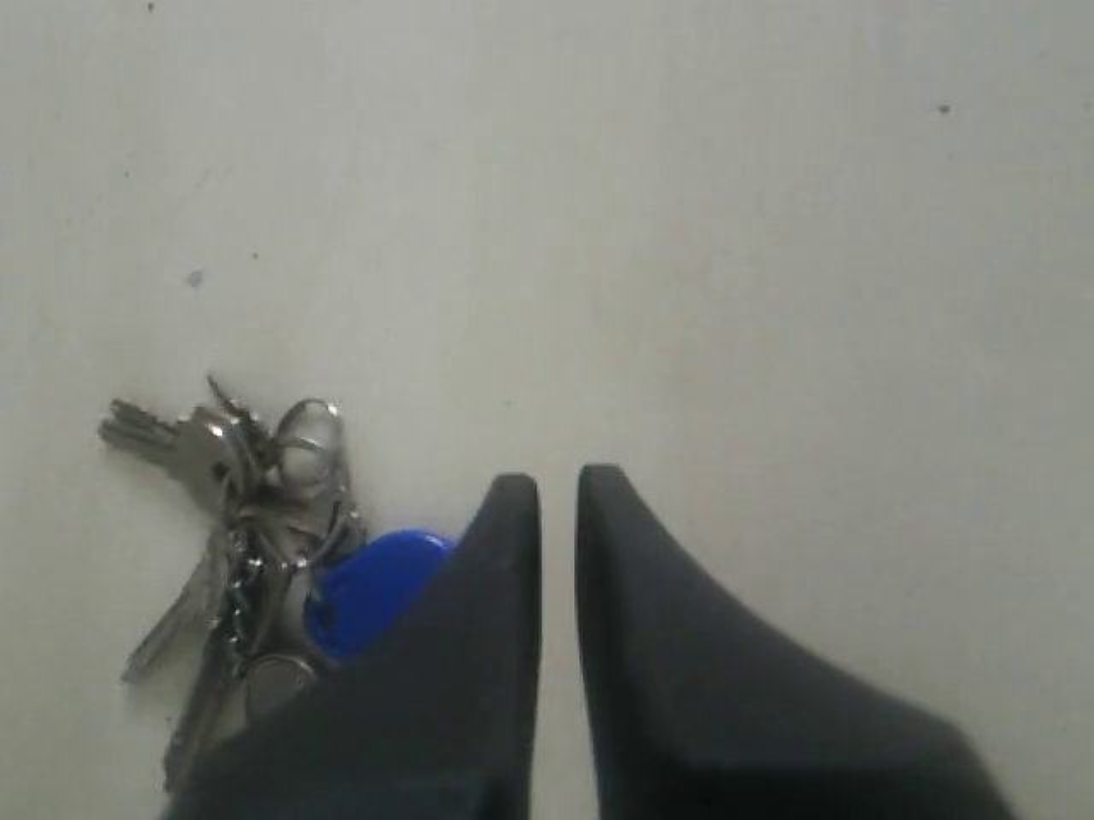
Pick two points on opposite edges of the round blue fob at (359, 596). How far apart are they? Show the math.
Real size ≈ 3.3 cm
Endpoints: (314, 642), (424, 532)
Apparent size = sqrt((424 - 314)^2 + (642 - 532)^2) = 156 px
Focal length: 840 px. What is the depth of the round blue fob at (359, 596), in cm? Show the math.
Distance = focal length * real size / apparent size = 840 * 3.3 / 156 = 17.8 cm
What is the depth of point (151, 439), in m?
0.20
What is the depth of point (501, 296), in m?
0.17
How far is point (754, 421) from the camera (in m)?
0.15
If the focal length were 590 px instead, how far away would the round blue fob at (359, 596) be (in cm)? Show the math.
Distance = focal length * real size / apparent size = 590 * 3.3 / 156 = 12.5 cm
